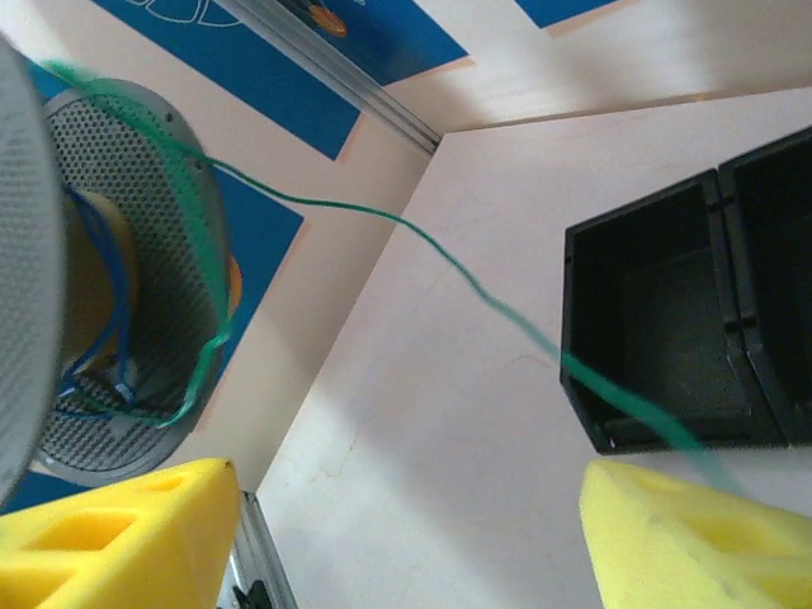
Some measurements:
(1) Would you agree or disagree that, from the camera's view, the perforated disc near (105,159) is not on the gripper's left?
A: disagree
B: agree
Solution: A
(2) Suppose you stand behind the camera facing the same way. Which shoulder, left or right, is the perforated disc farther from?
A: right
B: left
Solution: A
